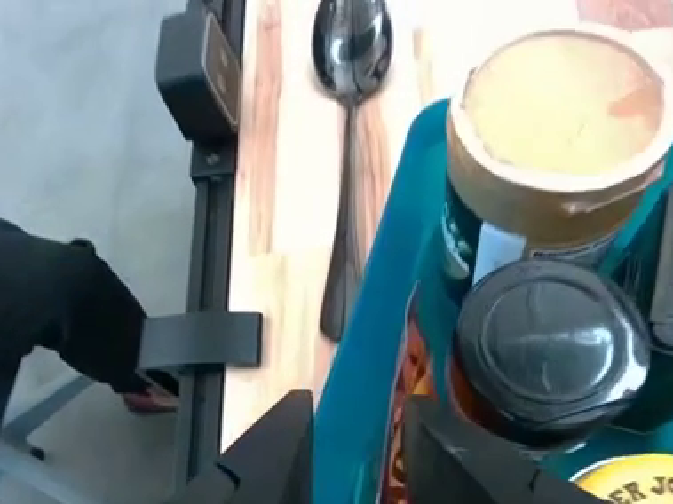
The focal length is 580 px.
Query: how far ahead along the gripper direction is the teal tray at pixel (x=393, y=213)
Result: About 109 millimetres
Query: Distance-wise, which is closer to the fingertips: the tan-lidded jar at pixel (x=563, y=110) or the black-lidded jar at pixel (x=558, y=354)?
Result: The black-lidded jar
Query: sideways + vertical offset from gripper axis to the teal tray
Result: Right: 20 millimetres, up: 19 millimetres
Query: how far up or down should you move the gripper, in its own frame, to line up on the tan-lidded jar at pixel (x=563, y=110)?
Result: Up: 54 millimetres
